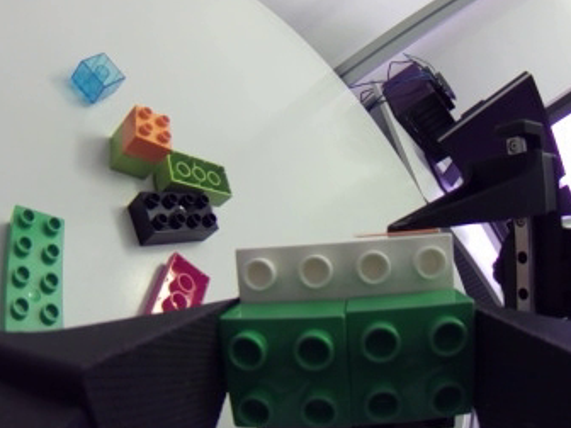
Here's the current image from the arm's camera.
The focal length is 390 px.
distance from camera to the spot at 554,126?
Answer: Roughly 198.4 cm.
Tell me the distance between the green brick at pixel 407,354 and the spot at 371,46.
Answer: Roughly 106.7 cm.
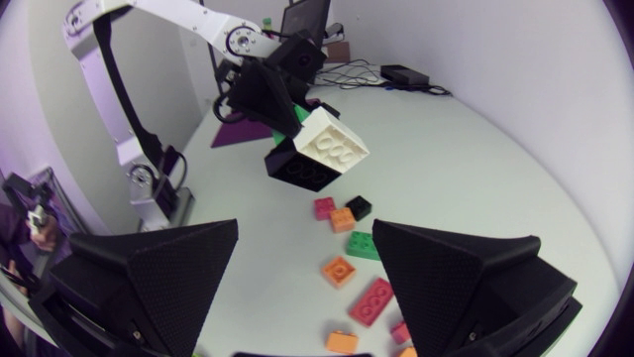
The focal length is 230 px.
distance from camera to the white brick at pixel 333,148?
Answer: Roughly 17.6 cm.
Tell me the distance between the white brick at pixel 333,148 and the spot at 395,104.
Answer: Roughly 62.6 cm.
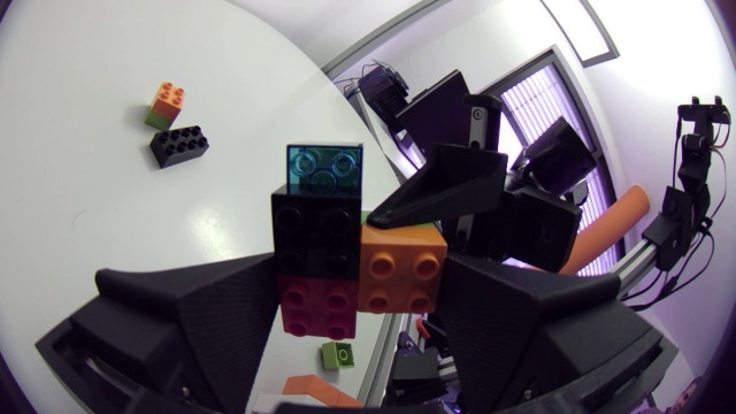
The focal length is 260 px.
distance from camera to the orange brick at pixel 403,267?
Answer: Roughly 9.6 cm.
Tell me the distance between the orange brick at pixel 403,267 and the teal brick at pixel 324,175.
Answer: Roughly 4.6 cm.
